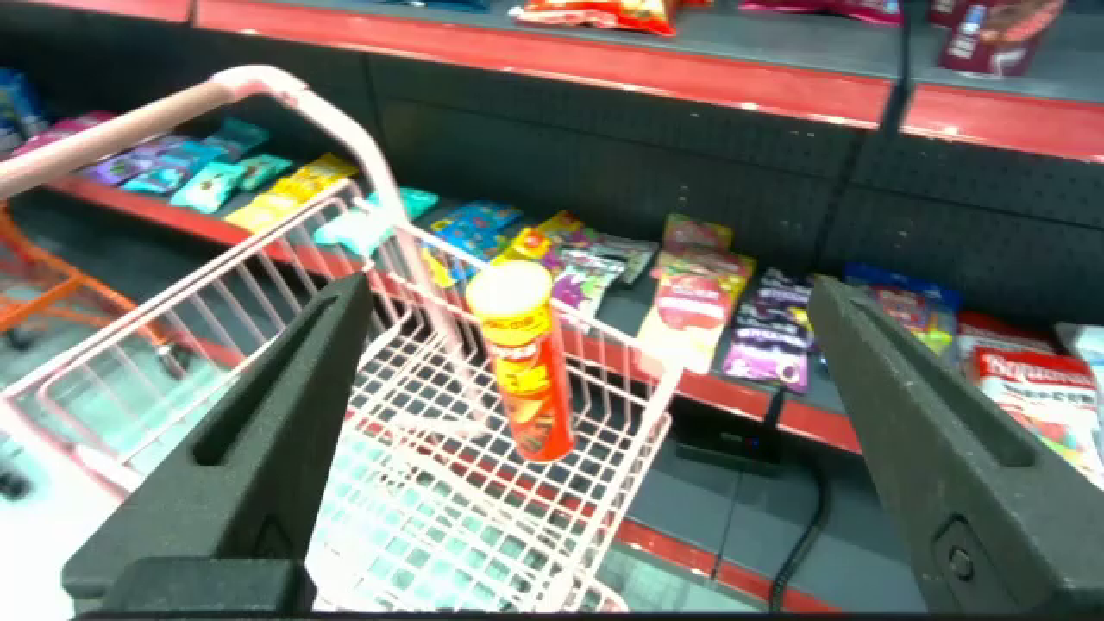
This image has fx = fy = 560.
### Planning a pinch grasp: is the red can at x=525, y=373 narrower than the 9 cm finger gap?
Yes.

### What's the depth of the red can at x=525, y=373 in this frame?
467 mm.

